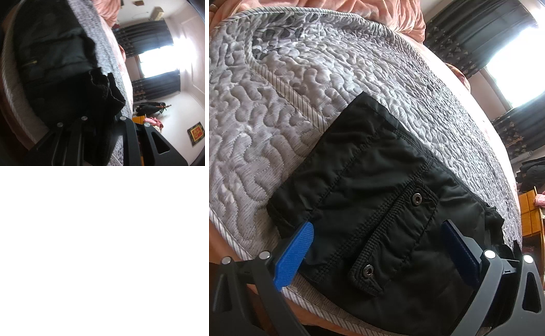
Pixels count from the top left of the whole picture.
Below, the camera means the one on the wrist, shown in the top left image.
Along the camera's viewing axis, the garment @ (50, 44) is 0.12 m out.
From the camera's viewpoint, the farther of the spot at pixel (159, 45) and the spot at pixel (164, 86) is the spot at pixel (164, 86).
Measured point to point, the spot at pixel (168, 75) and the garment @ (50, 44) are 3.92 m apart.
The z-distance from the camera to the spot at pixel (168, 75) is 2.61 m.
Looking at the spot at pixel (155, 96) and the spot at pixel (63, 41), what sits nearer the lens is the spot at pixel (63, 41).
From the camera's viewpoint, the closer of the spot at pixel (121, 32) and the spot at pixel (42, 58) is the spot at pixel (42, 58).
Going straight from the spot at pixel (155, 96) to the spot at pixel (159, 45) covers 2.35 m.
